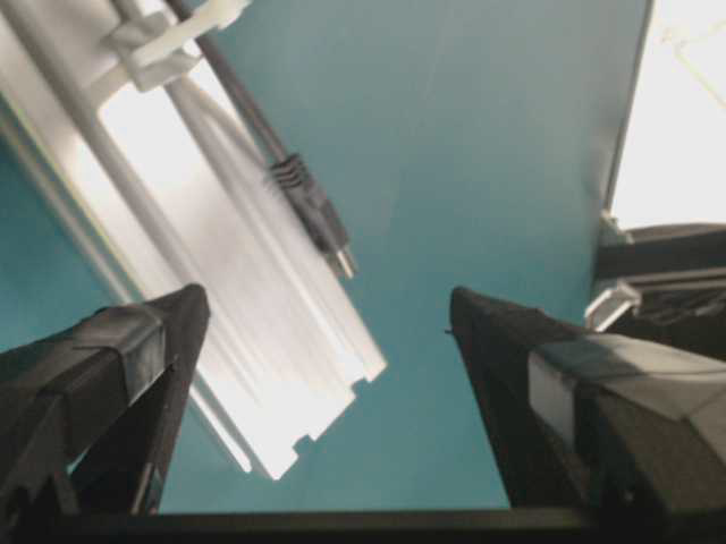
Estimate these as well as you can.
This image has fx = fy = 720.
foreground pick, the spot at x=59, y=231 vs the spot at x=611, y=117: the spot at x=59, y=231
foreground pick, the spot at x=292, y=228 vs the spot at x=602, y=133: the spot at x=292, y=228
foreground pick, the spot at x=551, y=110 vs the spot at x=301, y=342: the spot at x=301, y=342
distance camera to the spot at x=328, y=204: 24.7 cm
